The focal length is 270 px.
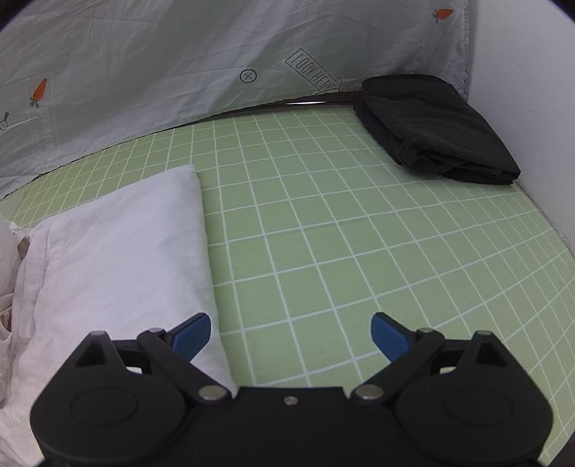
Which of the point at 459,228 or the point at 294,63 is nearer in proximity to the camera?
the point at 459,228

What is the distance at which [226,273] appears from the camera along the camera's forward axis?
0.769 feet

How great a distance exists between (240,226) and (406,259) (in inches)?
6.68

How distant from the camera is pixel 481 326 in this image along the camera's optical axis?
0.201m

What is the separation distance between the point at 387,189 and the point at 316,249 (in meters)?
0.137

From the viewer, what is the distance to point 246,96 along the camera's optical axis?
415 millimetres

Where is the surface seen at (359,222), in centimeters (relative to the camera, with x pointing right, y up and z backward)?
(6.9, 2.9, -27.8)

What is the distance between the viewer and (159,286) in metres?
0.207

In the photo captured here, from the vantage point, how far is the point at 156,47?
1.037 feet

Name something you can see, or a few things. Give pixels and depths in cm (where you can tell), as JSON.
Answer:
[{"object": "folded black garment", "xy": [434, 129], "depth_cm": 34.4}, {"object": "white wall", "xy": [532, 90]}, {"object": "white garment", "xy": [119, 251], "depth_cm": 22.9}]

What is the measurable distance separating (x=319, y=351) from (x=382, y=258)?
0.110m

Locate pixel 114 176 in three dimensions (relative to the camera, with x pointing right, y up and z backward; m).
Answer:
(-0.275, 0.113, -0.335)

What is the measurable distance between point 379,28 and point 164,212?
1.548 ft

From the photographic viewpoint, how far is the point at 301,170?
334mm

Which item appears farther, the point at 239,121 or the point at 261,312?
the point at 239,121

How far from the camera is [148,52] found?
0.318m

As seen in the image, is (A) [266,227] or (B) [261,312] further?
(A) [266,227]

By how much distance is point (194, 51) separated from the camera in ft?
1.135
